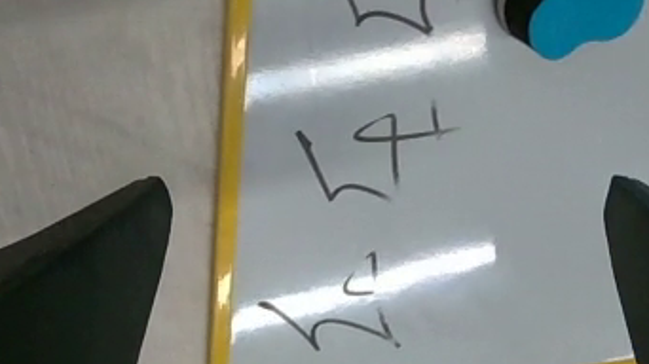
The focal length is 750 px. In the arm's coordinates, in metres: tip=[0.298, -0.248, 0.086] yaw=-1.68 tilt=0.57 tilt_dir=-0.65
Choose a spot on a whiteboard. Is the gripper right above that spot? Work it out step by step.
Whiteboard: at (636, 156)
Where the gripper would land: (308, 70)
Gap right in the image ≈ 0.118 m
Gap up in the image ≈ -0.046 m
Image right, in the arm's axes = (cos(yaw), sin(yaw)) = (cos(-1.68), sin(-1.68)) = (-0.109, -0.994)
Image up, in the arm's axes = (-sin(yaw), cos(yaw)) = (0.994, -0.109)
Move = gap right * image right + gap up * image up = 0.118 * (-0.109, -0.994) + (-0.046) * (0.994, -0.109) = (-0.059, -0.112) m
New position = tip + move = (0.298, -0.248) + (-0.059, -0.112) = (0.239, -0.360) m
Distance to move = sqrt((-0.059)^2 + (-0.112)^2) = 0.127 m
Lined up (within 0.02 m)? 0.127 >= 0.02, so no
